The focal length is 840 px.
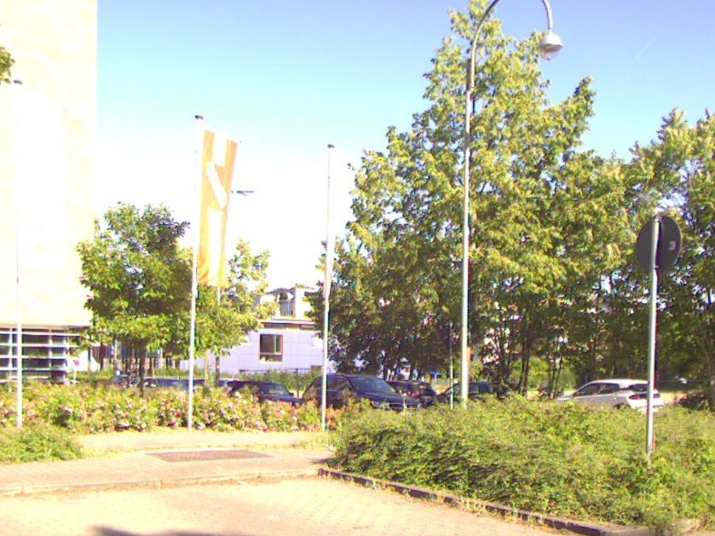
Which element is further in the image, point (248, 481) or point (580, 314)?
point (580, 314)

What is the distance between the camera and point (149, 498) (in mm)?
8276

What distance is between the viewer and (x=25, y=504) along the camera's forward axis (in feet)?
25.9

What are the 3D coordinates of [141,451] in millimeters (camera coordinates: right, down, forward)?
(-2982, 2426, 11211)

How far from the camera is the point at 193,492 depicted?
8811 mm

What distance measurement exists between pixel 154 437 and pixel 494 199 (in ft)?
31.4

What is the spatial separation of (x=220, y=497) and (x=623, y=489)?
159 inches

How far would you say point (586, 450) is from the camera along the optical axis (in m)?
8.99

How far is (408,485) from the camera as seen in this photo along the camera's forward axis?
951 cm

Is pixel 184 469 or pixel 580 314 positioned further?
pixel 580 314

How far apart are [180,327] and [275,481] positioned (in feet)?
26.4

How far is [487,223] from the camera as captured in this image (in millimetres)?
20629

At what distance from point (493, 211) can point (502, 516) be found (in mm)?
13047

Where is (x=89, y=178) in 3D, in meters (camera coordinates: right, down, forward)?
(-7.63, -2.45, 23.66)

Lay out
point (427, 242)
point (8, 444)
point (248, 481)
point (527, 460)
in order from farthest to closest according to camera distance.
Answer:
point (427, 242)
point (8, 444)
point (248, 481)
point (527, 460)

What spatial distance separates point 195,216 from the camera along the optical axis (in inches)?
653

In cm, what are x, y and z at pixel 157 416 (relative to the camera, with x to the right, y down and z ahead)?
(-418, 295, 1696)

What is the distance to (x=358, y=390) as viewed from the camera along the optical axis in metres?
18.4

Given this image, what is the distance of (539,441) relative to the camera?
30.3 feet

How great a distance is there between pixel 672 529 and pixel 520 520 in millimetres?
1407

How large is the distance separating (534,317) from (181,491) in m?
27.5

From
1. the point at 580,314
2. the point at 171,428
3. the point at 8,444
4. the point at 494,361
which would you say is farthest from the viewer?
the point at 494,361

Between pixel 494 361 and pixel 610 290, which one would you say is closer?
pixel 610 290
